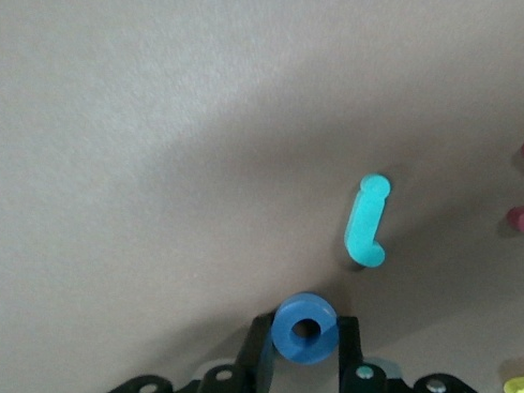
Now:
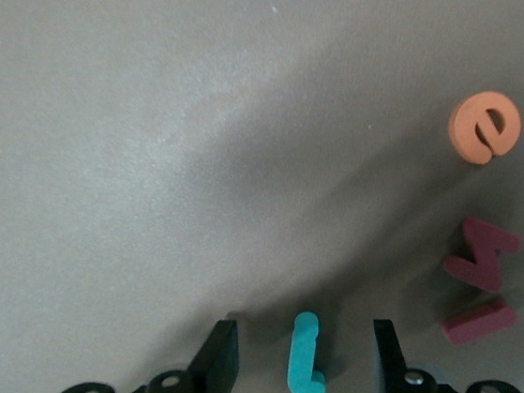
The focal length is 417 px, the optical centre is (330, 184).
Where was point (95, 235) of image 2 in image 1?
[163, 46]
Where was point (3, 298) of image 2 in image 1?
[50, 100]
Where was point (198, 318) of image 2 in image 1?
[260, 160]
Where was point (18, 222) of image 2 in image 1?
[79, 15]
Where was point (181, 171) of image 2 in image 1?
out of view
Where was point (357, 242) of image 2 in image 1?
[441, 107]
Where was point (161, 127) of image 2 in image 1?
out of view
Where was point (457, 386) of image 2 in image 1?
[511, 280]
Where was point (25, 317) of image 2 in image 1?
[71, 126]
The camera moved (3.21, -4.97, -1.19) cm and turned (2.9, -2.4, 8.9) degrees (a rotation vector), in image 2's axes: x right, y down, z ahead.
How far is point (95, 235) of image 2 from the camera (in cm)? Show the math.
In image 1: (163, 46)
Lens distortion: small
With the camera's turn undone = (163, 46) rotated by (-2.9, 2.4, -8.9) degrees = (168, 96)
Parallax in y = 96 − 235 = -139 px
Pixels from centre = 96 − 184 = -88 px
Depth = (focal length × move down − pixels from centre × move ahead) ÷ parallax = (417 × (-4.97) − (-88) × (-1.19)) ÷ (-139) = (-2072.49 − 104.72) ÷ (-139) = -2177.21 ÷ (-139) = 15.7 cm
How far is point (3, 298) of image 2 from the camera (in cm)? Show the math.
In image 1: (50, 100)
Lens distortion: small
With the camera's turn undone = (50, 100) rotated by (-2.9, 2.4, -8.9) degrees = (69, 165)
Parallax in y = 165 − 298 = -133 px
Pixels from centre = 165 − 184 = -19 px
Depth = (focal length × move down − pixels from centre × move ahead) ÷ parallax = (417 × (-4.97) − (-19) × (-1.19)) ÷ (-133) = (-2072.49 − 22.61) ÷ (-133) = -2095.1 ÷ (-133) = 15.8 cm
